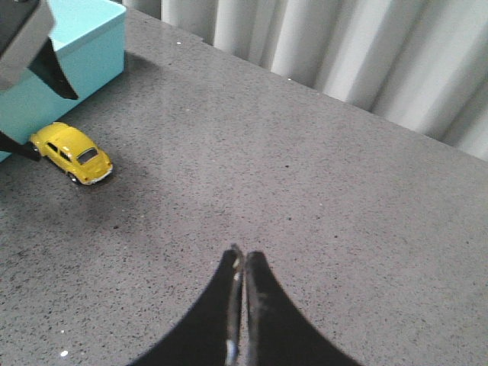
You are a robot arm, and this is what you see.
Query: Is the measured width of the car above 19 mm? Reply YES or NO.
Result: YES
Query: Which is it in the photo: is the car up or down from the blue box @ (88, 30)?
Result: down
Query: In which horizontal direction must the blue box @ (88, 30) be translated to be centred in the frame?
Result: right
